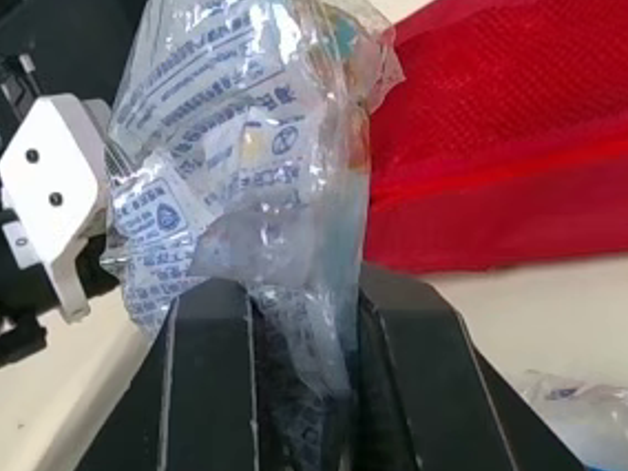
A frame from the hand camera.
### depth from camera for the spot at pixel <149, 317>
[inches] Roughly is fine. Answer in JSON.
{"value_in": 4}

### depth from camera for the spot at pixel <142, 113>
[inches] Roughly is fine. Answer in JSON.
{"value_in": 4}

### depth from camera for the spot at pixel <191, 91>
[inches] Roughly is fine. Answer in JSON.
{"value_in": 4}

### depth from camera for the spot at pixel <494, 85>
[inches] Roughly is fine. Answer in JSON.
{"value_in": 15}

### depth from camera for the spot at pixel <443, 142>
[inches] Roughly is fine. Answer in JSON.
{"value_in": 14}

